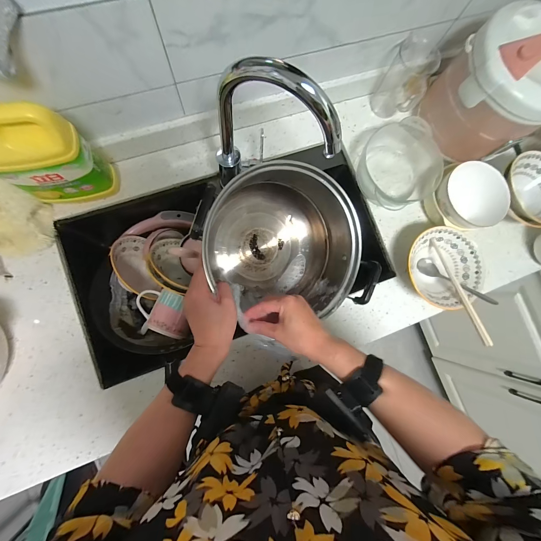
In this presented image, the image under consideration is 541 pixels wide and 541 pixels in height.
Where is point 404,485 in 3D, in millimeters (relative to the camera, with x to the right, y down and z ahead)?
(133, 213, 251)

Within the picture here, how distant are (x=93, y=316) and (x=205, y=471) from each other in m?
0.443

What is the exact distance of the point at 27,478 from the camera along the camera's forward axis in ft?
1.565

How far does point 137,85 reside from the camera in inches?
17.09

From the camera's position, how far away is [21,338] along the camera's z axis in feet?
1.629

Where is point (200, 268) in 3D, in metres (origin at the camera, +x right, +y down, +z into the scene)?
(-0.101, -0.003, 0.367)

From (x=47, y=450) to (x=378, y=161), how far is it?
36.93 inches

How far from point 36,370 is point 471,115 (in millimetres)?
1020

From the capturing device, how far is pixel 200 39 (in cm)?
38.7

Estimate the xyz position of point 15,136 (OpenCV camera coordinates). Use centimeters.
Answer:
(-35.5, -18.7, 35.4)

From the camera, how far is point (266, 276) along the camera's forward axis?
58.2 centimetres

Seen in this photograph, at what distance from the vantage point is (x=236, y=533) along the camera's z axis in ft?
0.605

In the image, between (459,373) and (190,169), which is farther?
(459,373)

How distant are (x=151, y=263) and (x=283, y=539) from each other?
501 millimetres

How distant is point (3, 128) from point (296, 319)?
18.62 inches

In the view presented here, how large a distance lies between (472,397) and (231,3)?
1.554m

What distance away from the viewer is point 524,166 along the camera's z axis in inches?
24.54

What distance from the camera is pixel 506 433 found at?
101.4cm

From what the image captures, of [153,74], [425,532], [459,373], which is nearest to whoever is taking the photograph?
[425,532]

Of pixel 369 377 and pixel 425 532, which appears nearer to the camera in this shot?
pixel 425 532

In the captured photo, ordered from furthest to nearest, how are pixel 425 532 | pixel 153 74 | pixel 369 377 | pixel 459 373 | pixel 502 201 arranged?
pixel 459 373
pixel 502 201
pixel 153 74
pixel 369 377
pixel 425 532

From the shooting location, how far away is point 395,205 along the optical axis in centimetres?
54.5

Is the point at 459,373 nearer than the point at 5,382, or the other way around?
the point at 5,382
